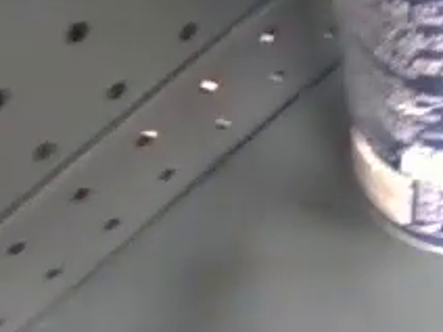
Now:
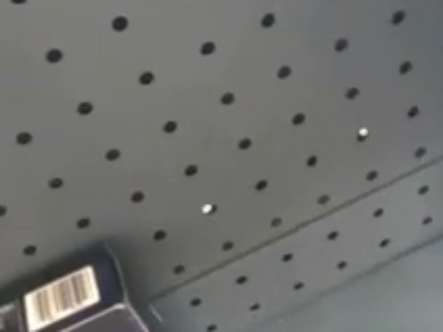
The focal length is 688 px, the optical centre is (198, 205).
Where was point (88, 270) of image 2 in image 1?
out of view
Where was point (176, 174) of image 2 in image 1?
out of view
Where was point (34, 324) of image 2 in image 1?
out of view
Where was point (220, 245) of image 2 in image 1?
out of view
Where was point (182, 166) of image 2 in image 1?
out of view
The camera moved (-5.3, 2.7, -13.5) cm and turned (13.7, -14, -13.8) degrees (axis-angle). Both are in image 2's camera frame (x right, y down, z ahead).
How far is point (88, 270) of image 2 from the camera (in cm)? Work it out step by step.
In image 1: out of view, so can't triangulate
Depth by eye ≈ 27.5 cm
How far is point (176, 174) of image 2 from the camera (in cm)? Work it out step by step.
In image 1: out of view, so can't triangulate
Depth by eye ≈ 27.7 cm
